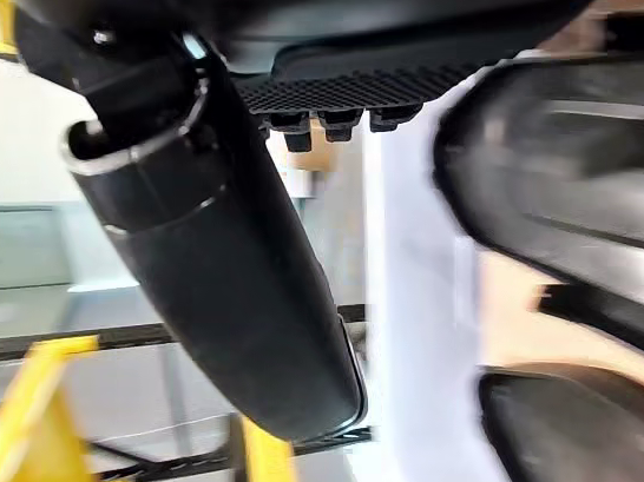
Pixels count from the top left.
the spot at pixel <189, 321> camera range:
64mm.
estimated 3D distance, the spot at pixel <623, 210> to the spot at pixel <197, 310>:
186mm.
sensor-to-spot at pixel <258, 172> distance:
60mm.
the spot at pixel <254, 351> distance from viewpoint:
72mm.
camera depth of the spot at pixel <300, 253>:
69mm.
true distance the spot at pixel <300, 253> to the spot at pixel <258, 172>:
18mm.
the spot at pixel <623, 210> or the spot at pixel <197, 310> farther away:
The spot at pixel <623, 210>.
